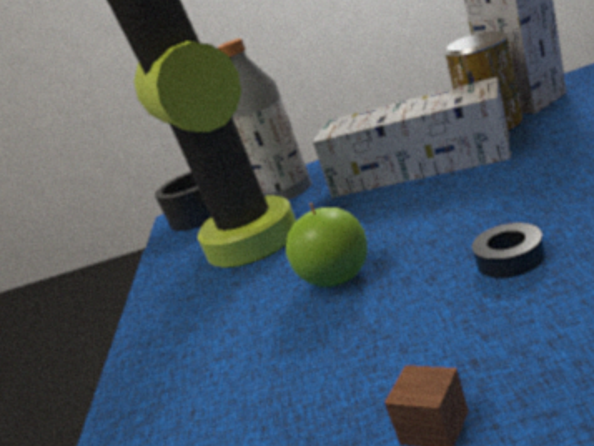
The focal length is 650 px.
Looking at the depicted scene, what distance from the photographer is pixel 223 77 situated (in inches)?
25.12

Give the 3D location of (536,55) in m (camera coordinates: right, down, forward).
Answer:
(0.292, -0.203, 0.789)

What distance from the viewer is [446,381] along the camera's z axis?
1.188 feet

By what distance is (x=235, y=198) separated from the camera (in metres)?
0.682

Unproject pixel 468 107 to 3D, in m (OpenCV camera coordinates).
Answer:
(0.183, -0.123, 0.691)

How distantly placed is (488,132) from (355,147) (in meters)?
0.148

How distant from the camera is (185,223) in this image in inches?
33.32

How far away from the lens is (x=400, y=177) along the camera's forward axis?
2.451 ft

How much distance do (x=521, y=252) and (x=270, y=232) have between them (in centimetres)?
27.9

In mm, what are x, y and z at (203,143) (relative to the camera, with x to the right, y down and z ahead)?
(-90, -77, 660)

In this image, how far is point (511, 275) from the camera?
495 millimetres

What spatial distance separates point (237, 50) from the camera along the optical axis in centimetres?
77.8

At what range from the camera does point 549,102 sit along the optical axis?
32.15 inches

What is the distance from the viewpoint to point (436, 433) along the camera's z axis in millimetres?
356
